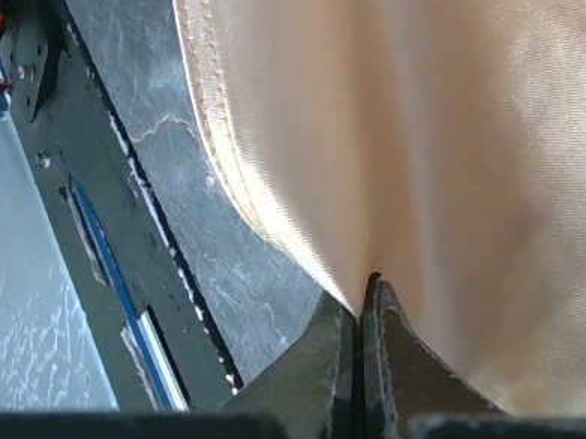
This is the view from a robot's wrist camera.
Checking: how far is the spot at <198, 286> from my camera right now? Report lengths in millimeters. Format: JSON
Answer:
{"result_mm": 285}
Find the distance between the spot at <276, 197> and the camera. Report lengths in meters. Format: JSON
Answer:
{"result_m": 0.127}
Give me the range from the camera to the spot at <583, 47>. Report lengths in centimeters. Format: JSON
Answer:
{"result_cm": 13.0}
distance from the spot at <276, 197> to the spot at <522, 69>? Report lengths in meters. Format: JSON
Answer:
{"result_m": 0.065}
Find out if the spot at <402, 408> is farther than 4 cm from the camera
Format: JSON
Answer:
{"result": true}
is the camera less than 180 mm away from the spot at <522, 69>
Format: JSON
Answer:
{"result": true}
